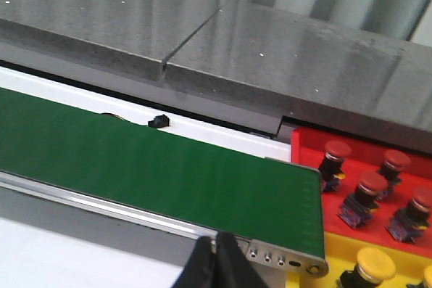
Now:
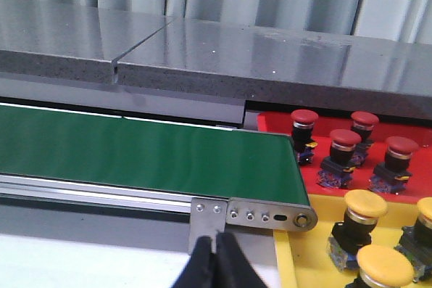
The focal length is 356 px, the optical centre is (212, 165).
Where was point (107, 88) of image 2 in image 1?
[153, 84]
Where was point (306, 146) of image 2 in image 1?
[333, 176]
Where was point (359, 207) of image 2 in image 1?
[369, 267]
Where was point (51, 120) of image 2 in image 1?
[102, 125]
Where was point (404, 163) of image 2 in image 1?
[425, 215]
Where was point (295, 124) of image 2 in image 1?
[327, 155]
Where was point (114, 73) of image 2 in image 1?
[162, 71]
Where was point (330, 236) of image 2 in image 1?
[338, 280]
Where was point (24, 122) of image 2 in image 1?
[78, 126]
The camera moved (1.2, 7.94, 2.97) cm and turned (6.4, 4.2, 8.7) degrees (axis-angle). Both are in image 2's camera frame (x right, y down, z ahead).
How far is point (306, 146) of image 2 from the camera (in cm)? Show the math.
Match in image 1: (333, 176)
Lens distortion: small
With the camera's turn undone = (333, 176) rotated by (-6.4, -4.2, -8.7) degrees = (309, 199)
Shift in y = 199 − 146 = 53 px
Pixels from centre = 199 − 165 = 34 px
Depth = (focal length × move down − pixels from centre × move ahead) / shift = (356 × 7.94 − 34 × 2.97) / 53 = (2826.64 − 100.98) / 53 = 2725.66 / 53 = 51.4 cm
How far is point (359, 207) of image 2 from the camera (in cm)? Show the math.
Match in image 1: (369, 267)
Lens distortion: small
With the camera's turn undone = (369, 267) rotated by (-6.4, -4.2, -8.7) degrees = (360, 284)
Shift in y = 284 − 207 = 77 px
Pixels from centre = 284 − 165 = 119 px
Depth = (focal length × move down − pixels from centre × move ahead) / shift = (356 × 7.94 − 119 × 2.97) / 77 = (2826.64 − 353.43) / 77 = 2473.21 / 77 = 32.1 cm
